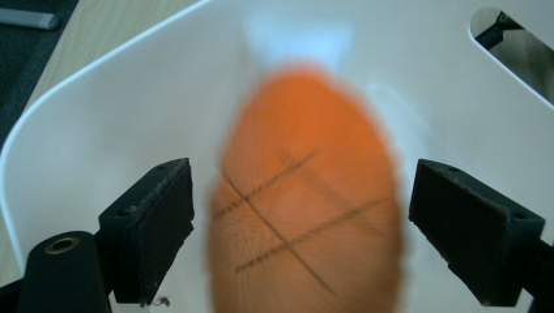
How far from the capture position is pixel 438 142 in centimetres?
24.4

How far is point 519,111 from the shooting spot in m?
0.19

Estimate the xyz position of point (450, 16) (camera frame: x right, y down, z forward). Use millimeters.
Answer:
(115, -93, 187)

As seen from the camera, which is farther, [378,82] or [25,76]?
[25,76]

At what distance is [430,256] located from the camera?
222 millimetres

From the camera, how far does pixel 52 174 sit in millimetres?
116

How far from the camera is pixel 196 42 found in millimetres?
137

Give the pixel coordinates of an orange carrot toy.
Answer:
[307, 196]

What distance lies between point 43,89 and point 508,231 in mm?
384

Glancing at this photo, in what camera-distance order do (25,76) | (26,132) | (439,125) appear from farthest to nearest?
(25,76) > (439,125) > (26,132)

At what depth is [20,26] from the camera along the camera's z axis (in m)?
1.27

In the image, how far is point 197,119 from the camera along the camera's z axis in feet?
0.59

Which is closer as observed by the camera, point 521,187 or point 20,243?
point 20,243

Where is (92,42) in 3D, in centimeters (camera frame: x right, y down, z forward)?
(-20.6, -12.8, 31.3)

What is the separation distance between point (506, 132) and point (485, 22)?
6.32 inches

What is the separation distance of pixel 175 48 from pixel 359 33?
14.8 centimetres

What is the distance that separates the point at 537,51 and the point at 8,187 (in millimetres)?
408

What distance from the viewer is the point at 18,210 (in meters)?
0.10
